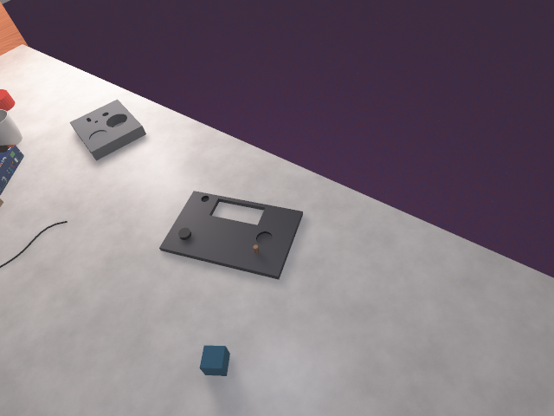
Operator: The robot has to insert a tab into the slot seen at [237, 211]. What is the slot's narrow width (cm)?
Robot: 4 cm
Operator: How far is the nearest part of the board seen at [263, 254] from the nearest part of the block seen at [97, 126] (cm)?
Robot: 22 cm
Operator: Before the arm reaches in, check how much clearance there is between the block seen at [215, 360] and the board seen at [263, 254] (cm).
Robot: 12 cm
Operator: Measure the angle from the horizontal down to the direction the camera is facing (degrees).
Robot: 50°
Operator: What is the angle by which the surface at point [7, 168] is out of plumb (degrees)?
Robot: 0°
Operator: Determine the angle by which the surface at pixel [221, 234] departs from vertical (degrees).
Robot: 90°
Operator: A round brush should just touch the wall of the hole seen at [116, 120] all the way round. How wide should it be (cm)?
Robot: 4 cm
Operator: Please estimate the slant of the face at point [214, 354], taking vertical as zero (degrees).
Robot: 90°
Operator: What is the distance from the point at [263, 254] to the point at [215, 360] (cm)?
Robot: 17 cm
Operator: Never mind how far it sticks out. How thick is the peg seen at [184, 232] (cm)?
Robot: 2 cm
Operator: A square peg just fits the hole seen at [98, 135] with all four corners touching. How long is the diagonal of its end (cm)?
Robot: 4 cm
